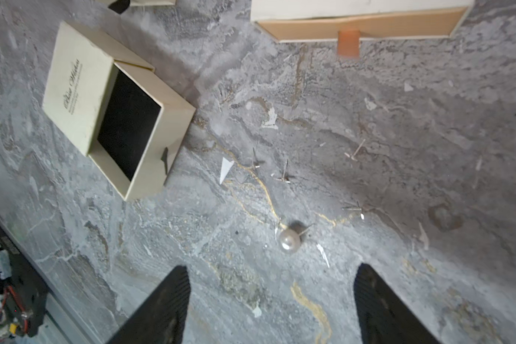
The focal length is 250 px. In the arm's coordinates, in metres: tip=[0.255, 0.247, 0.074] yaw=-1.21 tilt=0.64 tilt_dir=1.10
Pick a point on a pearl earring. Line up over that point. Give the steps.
Pearl earring: pixel (289, 239)
Where the gripper would land: (321, 227)
Offset right in the image: about -0.017 m
Offset up in the image: about -0.005 m
Image right, in the arm's axes = (cos(yaw), sin(yaw)) = (cos(-1.21), sin(-1.21)) = (0.353, -0.936)
Image up, in the arm's axes = (-sin(yaw), cos(yaw)) = (0.936, 0.353)
Move = offset right * image right + offset up * image up = -0.017 * (0.353, -0.936) + (-0.005) * (0.936, 0.353) = (-0.011, 0.014) m
New position = tip + move = (0.255, 0.247) + (-0.011, 0.014) = (0.244, 0.261) m
Length of the move = sqrt((-0.011)^2 + 0.014^2) = 0.018 m
Lined up before the move (within 0.02 m)? 0.018 < 0.02, so yes
